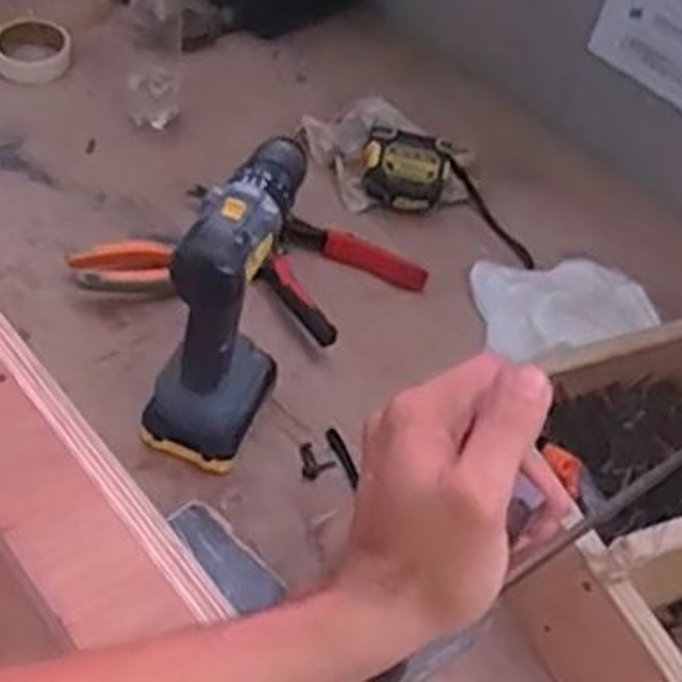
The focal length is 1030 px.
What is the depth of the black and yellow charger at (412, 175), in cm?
102.3
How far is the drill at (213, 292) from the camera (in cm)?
76.7
